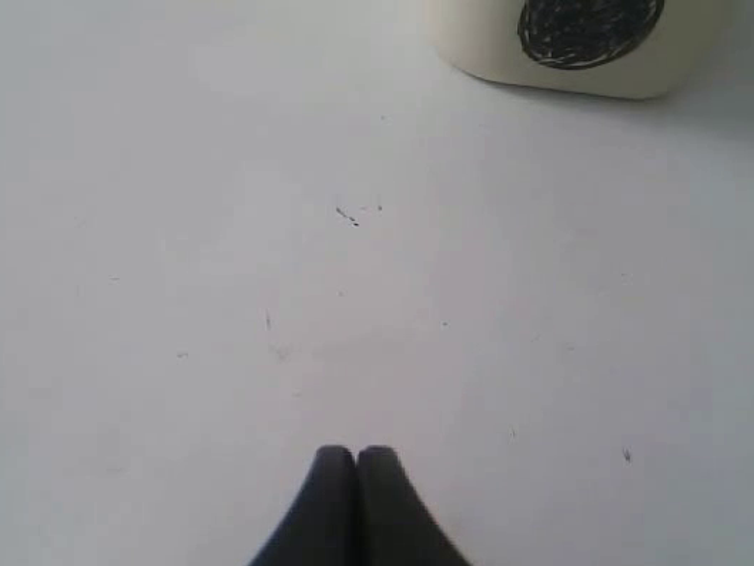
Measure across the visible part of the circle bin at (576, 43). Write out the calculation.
True size ≈ 14.1 cm
Edges: (438, 49), (707, 49)
Size in the image = 707 − 438 = 269 px
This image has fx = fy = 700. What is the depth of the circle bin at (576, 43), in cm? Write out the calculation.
Distance = focal length × true size / size in the image = 700 × 14.1 / 269 = 36.7 cm
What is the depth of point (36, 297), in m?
0.268
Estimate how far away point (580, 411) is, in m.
0.268
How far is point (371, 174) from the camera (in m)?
0.338
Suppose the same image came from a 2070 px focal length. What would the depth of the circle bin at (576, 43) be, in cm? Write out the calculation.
Distance = focal length × true size / size in the image = 2070 × 14.1 / 269 = 108.5 cm
